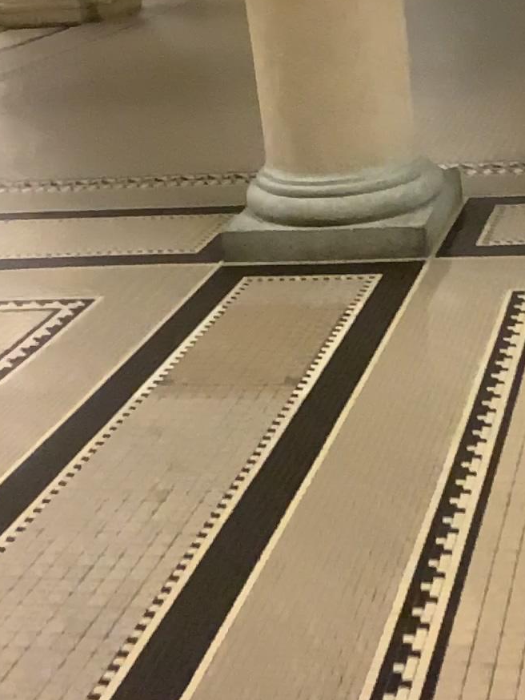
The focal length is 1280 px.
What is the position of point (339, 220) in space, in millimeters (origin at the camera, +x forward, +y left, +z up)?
(4298, -261, 438)

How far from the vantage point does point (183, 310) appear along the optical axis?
3901mm

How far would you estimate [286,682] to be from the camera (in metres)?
2.17

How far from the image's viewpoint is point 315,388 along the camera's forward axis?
129 inches

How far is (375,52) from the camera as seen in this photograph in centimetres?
412

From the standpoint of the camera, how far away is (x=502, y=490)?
2650 millimetres

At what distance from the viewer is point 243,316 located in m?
3.80

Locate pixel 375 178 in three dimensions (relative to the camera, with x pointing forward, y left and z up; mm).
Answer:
(4316, -385, 585)

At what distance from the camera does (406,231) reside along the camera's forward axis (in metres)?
4.25

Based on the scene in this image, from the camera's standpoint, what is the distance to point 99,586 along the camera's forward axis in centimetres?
254

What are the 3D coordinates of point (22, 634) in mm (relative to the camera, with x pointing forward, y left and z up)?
(2427, 441, -523)

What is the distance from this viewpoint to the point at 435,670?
2.13 meters
